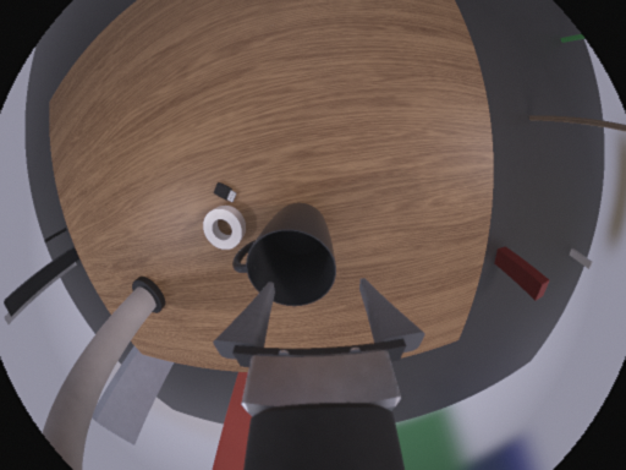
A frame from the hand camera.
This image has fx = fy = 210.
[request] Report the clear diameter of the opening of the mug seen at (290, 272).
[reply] roughly 0.08 m
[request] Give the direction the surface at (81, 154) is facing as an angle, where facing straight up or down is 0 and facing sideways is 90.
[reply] roughly 0°
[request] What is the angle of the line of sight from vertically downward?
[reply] roughly 23°
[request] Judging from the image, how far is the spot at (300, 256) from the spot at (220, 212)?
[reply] roughly 0.13 m
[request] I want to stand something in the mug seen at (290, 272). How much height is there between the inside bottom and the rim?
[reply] roughly 0.10 m
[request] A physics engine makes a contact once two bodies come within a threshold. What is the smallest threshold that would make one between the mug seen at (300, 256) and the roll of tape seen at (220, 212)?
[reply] roughly 0.02 m
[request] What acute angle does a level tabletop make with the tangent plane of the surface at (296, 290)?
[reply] roughly 89°
